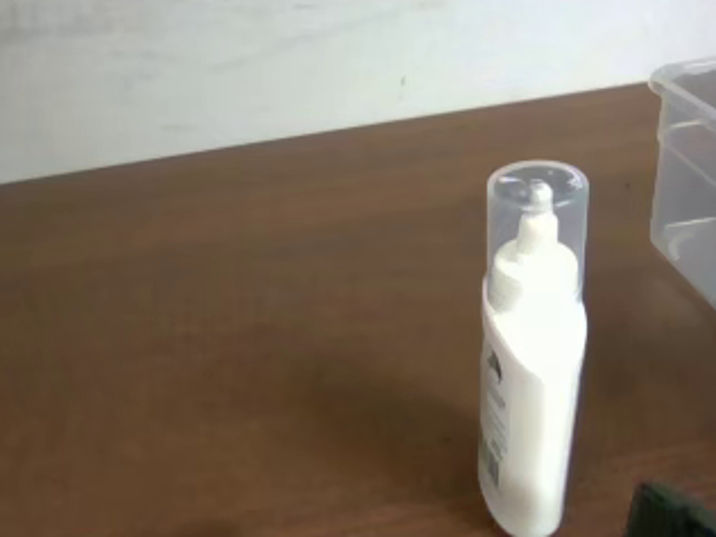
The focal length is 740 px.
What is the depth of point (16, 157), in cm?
62.1
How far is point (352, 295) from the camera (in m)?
0.425
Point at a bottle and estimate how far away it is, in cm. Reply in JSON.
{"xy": [533, 313], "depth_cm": 22.5}
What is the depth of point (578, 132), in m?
0.562
